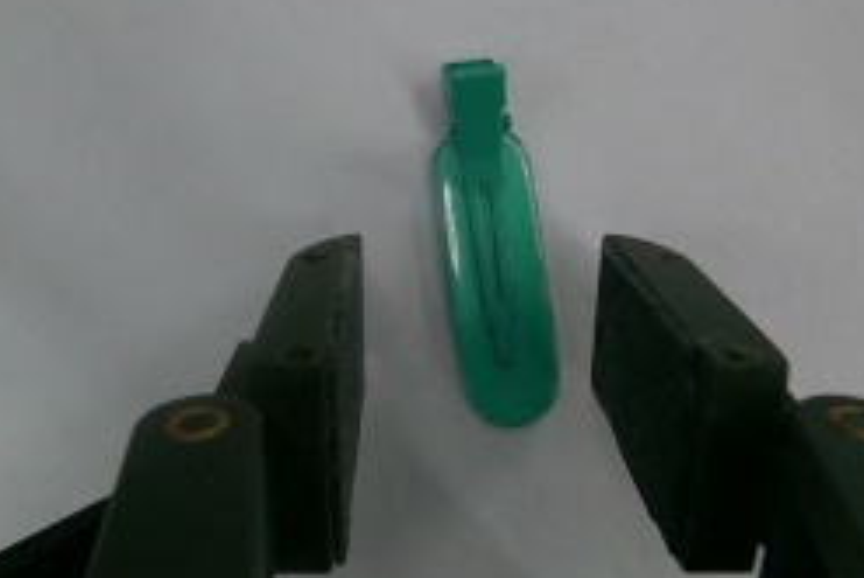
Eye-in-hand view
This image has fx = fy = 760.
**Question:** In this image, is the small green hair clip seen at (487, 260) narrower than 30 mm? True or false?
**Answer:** true

